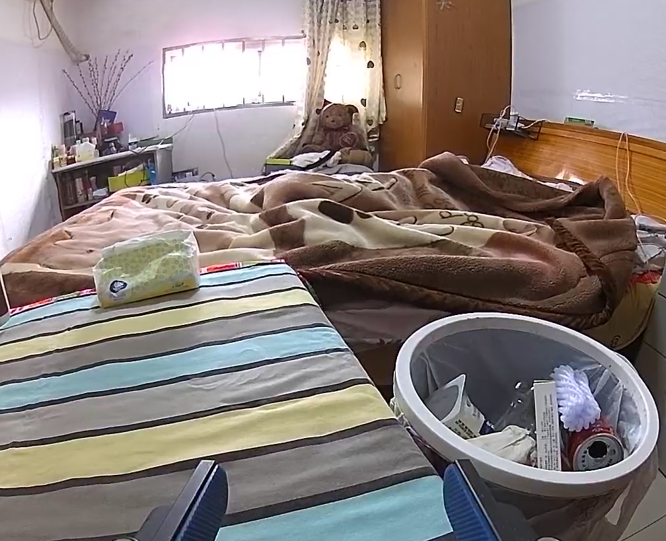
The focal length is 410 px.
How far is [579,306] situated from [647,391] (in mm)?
464

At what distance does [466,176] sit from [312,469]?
1115mm

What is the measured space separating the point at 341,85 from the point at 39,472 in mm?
2818

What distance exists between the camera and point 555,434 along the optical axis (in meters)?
0.28

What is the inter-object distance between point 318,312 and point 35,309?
413 mm

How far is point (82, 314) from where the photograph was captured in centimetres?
44.7

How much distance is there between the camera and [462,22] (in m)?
1.91

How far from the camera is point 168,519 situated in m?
0.07

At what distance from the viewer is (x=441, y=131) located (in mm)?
2091

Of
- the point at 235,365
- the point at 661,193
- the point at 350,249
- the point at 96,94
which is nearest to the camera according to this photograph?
the point at 235,365

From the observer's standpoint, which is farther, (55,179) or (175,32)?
(175,32)

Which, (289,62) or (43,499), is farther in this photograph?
(289,62)

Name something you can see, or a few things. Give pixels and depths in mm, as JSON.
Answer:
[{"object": "bed", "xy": [409, 241], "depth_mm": 846}, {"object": "striped tablecloth", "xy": [92, 419], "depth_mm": 263}, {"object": "bin", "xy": [525, 479], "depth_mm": 201}]

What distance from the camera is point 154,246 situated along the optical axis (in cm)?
49.9

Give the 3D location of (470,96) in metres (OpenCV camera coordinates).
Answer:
(0.742, -1.010, 2.051)

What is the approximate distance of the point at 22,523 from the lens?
0.16 meters

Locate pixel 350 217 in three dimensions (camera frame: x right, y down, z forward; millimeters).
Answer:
(38, -117, 893)

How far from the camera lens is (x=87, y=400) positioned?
285 millimetres
